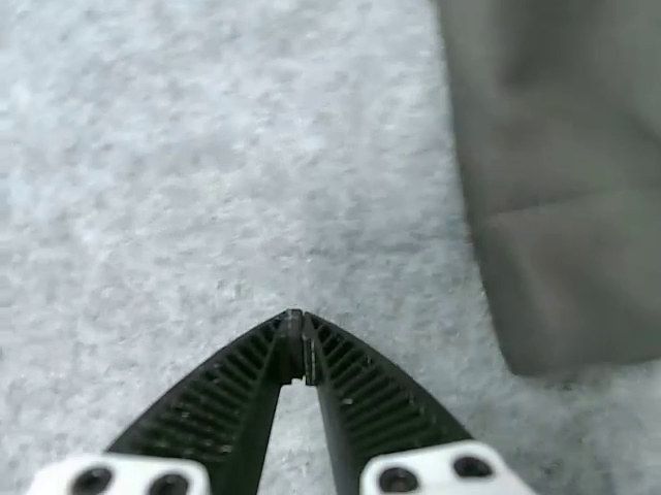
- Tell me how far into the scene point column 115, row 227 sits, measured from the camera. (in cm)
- Approximately 14.8 centimetres.
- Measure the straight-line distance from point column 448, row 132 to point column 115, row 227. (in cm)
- Approximately 11.1 centimetres.
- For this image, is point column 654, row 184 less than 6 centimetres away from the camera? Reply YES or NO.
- NO.
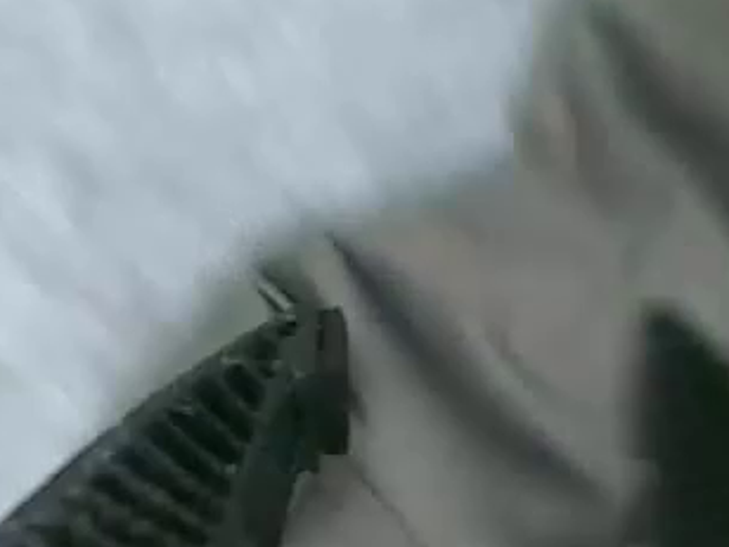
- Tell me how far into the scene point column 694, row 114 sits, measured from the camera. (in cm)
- Approximately 19.4 centimetres.
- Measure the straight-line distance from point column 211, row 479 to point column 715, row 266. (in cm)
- Approximately 12.7 centimetres.
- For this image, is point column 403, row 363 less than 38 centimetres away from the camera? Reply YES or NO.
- YES.
